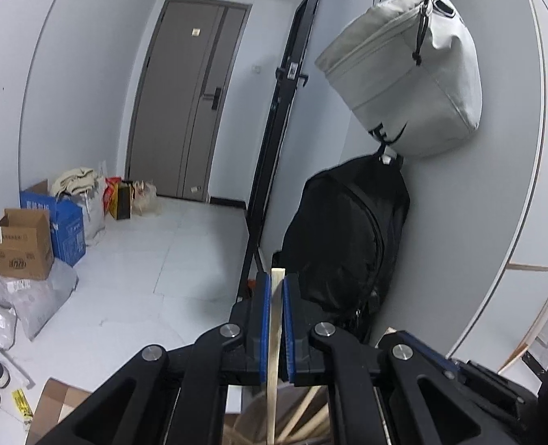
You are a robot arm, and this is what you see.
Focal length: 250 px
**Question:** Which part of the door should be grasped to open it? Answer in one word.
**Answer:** Handle

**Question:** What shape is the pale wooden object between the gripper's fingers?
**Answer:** Long, thin stick

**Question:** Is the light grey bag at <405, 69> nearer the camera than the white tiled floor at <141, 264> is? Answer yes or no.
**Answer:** yes

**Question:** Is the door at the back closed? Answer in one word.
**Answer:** Yes

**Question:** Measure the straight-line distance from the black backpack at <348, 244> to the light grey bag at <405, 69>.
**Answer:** approximately 243 millimetres

